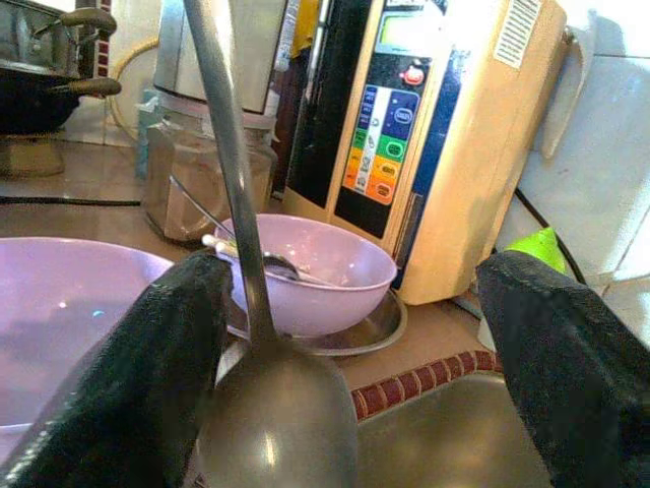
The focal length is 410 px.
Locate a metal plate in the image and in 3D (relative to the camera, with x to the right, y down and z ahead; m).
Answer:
(376, 322), at (0.041, 0.065, 0.319)

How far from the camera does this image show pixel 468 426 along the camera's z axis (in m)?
0.338

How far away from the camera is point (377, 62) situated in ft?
1.210

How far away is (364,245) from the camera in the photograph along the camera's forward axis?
0.359 metres

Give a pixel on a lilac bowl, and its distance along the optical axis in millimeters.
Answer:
(71, 295), 221 millimeters

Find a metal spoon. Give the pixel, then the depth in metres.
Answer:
(273, 427), 0.094 metres

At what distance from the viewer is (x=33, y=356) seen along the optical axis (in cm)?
19.2

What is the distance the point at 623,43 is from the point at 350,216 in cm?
29.0

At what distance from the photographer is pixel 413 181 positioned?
1.124 ft

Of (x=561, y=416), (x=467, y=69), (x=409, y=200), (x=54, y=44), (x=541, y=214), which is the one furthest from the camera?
(x=54, y=44)

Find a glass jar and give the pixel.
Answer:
[203, 173]

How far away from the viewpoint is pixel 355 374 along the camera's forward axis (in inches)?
11.23

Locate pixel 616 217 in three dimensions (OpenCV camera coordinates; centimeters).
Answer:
(26.8, -2.0, 37.0)

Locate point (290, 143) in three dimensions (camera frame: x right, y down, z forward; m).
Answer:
(-0.040, -0.114, 0.489)

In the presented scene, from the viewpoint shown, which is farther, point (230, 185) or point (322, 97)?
point (322, 97)

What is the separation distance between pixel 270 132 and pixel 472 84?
0.674ft

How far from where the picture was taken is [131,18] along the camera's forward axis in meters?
0.702

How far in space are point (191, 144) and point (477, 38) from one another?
256mm

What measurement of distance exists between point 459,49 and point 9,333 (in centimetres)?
33.5

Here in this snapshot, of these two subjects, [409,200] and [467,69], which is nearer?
[467,69]

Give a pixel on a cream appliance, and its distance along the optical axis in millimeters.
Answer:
(446, 133), 318 millimeters

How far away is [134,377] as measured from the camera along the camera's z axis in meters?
0.057
